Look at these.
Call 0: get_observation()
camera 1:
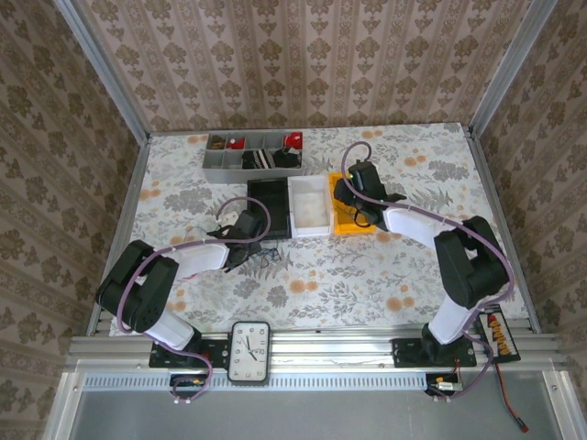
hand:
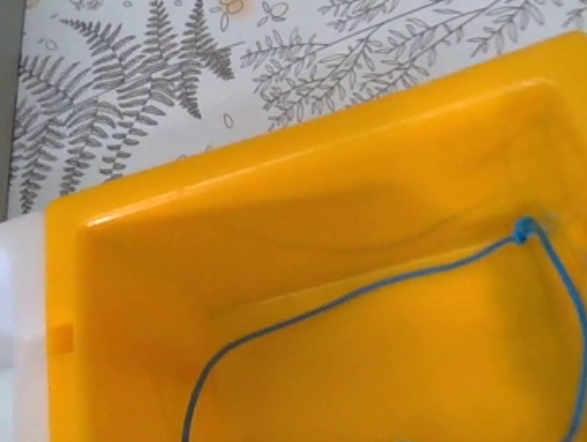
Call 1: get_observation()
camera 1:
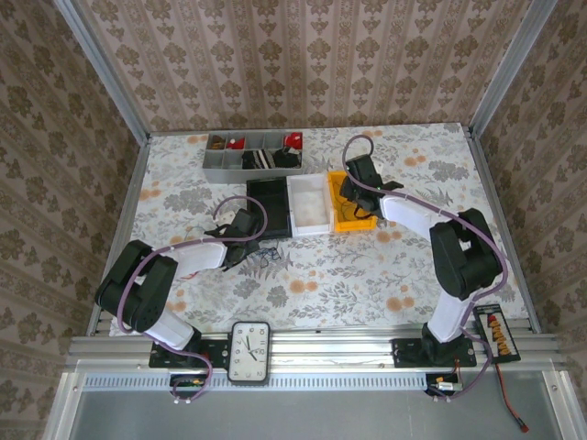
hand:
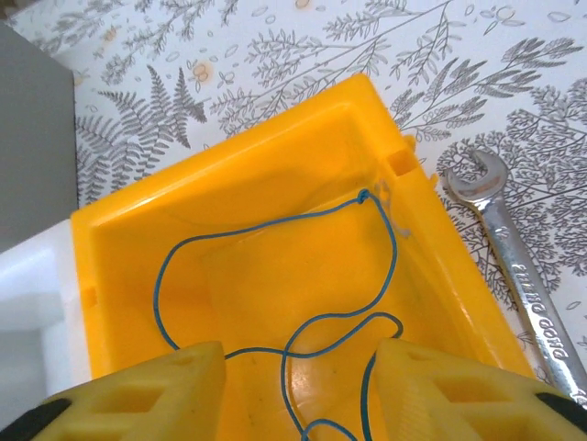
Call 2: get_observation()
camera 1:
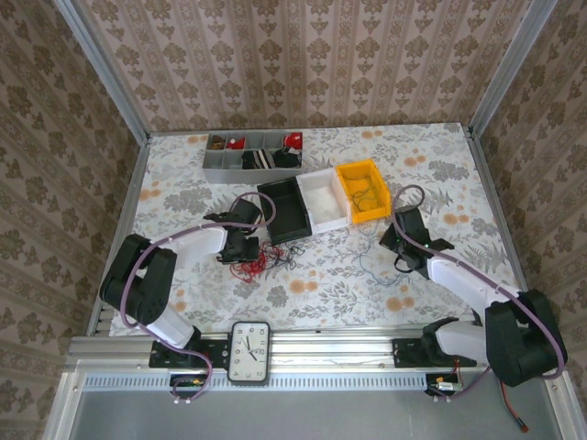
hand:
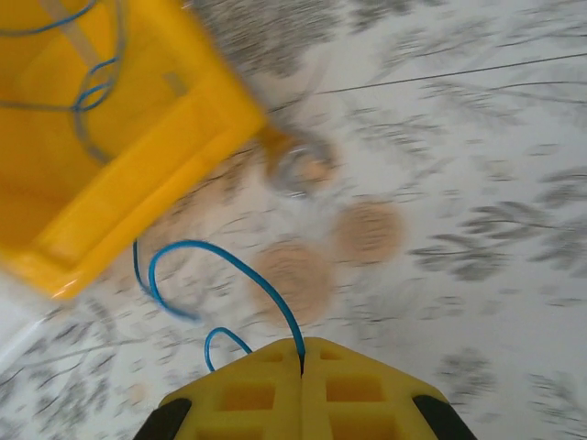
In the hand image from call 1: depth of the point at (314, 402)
16.7 cm
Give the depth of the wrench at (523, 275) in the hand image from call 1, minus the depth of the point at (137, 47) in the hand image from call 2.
-5.2 cm
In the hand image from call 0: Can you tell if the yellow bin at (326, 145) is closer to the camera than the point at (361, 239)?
yes
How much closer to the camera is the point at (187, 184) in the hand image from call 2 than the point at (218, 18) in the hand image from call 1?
9.2 cm
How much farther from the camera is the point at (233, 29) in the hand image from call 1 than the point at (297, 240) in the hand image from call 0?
6.9 cm
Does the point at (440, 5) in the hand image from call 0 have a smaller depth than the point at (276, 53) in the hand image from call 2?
no
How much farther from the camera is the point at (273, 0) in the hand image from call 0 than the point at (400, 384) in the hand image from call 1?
17.7 cm
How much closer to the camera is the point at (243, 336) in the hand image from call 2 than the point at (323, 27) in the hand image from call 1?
5.4 cm
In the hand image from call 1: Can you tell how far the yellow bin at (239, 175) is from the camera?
13.3 cm
